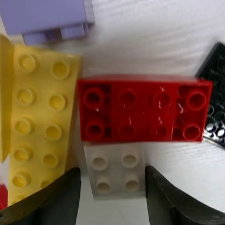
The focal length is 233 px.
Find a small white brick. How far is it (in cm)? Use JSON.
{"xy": [114, 171], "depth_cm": 13.5}
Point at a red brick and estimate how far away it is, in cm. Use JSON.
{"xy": [143, 110], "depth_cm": 11.5}
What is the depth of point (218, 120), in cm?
13.5
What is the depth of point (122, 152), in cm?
13.0
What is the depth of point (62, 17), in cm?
8.5
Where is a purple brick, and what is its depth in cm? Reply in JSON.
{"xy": [46, 17], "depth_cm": 8.5}
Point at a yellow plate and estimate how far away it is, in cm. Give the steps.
Location: (43, 123)
Endpoints: (10, 124), (70, 127)
Size in the image = sqrt((70 - 10)**2 + (127 - 124)**2) = 60 px
Real size ~ 3.0 cm
Distance = focal length * real size / size in the image = 233 * 3.0 / 60 = 11.7 cm
